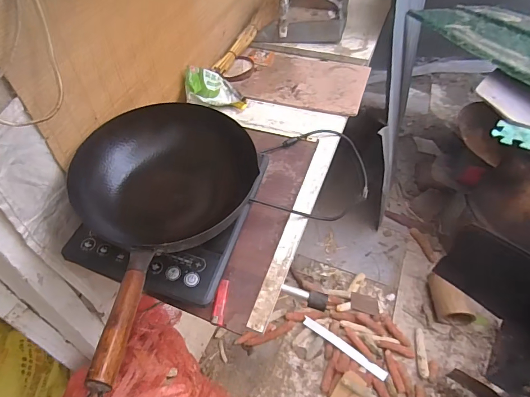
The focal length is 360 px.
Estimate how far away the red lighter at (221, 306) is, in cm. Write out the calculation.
Edge pixels: (224, 279), (217, 326)
Physical size ~ 7.8 cm
Size in pixels = sqrt((224 - 217)**2 + (326 - 279)**2) = 48 px
Depth = focal length * physical size / size in pixels = 360 * 7.8 / 48 = 58.5 cm
